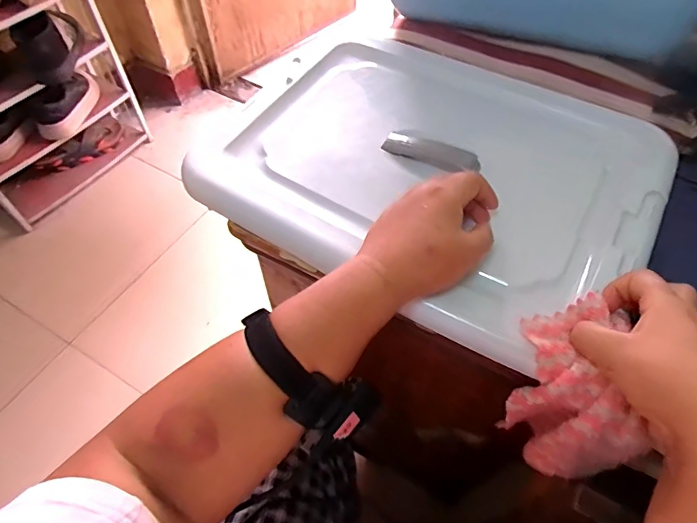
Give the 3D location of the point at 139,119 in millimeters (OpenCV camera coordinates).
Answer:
(-701, -476, 1545)

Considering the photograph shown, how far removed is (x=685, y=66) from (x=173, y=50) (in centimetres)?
150.2

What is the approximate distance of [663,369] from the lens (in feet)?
0.899

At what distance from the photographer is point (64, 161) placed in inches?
53.64

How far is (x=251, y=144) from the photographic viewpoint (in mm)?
469

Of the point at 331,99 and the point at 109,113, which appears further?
the point at 109,113

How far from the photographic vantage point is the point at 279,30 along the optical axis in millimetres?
1887

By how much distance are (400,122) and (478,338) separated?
25.9 cm

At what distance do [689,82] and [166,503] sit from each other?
0.669 m

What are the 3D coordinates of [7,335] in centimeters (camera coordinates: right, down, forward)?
(-86.1, 18.7, 116.8)

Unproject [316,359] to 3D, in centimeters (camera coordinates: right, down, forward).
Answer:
(-2.1, 6.7, 31.2)

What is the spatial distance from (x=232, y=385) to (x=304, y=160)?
25.1cm

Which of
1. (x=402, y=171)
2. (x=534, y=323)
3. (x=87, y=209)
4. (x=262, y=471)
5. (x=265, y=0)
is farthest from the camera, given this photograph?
(x=265, y=0)

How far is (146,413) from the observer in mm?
298

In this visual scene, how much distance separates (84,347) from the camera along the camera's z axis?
1.181m

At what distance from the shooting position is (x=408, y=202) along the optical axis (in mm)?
361

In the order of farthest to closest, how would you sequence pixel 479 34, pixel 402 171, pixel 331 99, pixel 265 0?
pixel 265 0 → pixel 479 34 → pixel 331 99 → pixel 402 171

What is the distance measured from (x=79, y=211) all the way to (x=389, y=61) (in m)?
1.221

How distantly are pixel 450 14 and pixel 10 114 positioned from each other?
109.6cm

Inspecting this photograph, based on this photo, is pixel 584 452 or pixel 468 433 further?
pixel 468 433

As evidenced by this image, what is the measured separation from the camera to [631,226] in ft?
1.329

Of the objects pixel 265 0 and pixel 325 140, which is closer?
pixel 325 140

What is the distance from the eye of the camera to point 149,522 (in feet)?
0.868
